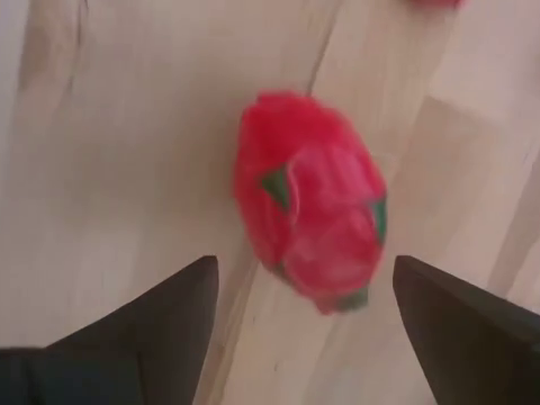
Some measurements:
> Please, the length of the red-pink toy fruit near (312, 201)?
[A] 6.2 cm [B] 9.3 cm
[A]
> Not the length, the width: how wide is the red-pink toy fruit near (312, 201)?
[A] 1.5 cm [B] 0.9 cm [C] 4.4 cm [D] 2.6 cm
[C]
> Give the depth of the red-pink toy fruit near (312, 201) relative to the camera.
[A] 9.9 cm [B] 16.0 cm [C] 3.8 cm [D] 6.1 cm
[A]
